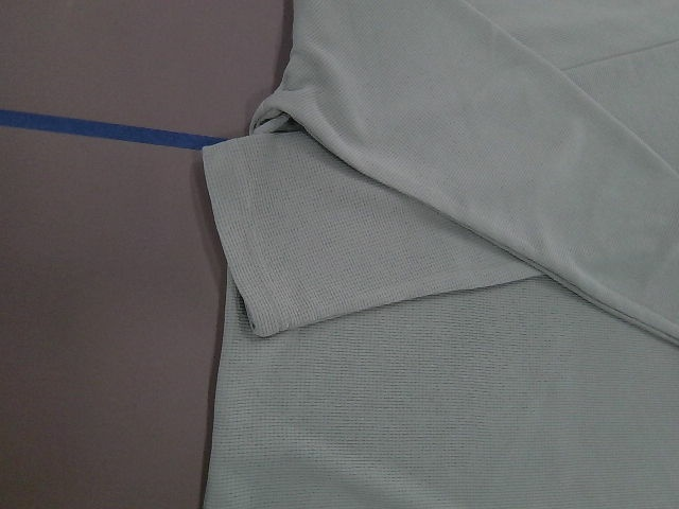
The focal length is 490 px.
Need to know the nearer one: pixel <57, 129> or pixel <625, 449>.
Answer:
pixel <57, 129>
Which object has the greater depth, pixel <387, 146> or pixel <87, 341>?
Answer:
pixel <387, 146>
What is the direct line distance between pixel <553, 336> and pixel <625, 449>?
Answer:
9.3 cm
Depth to pixel <495, 294>, please.
Answer:
34.2 cm
How far is pixel <107, 56> from where the picture was taken?
Answer:
30.5 cm
Guess how far pixel <553, 336> is from the lens.
Answer:
34.7 cm
